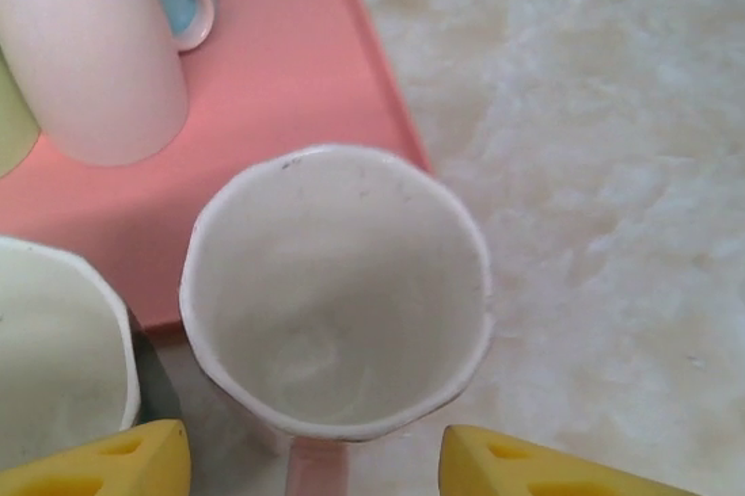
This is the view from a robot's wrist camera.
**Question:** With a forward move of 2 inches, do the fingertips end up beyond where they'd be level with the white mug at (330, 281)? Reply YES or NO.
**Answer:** NO

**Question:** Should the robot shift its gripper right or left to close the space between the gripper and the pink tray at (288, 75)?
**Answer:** left

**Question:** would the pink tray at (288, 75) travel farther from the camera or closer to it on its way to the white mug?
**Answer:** closer

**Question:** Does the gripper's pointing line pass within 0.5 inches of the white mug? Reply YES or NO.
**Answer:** NO

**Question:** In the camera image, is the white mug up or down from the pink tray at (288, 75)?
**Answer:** down

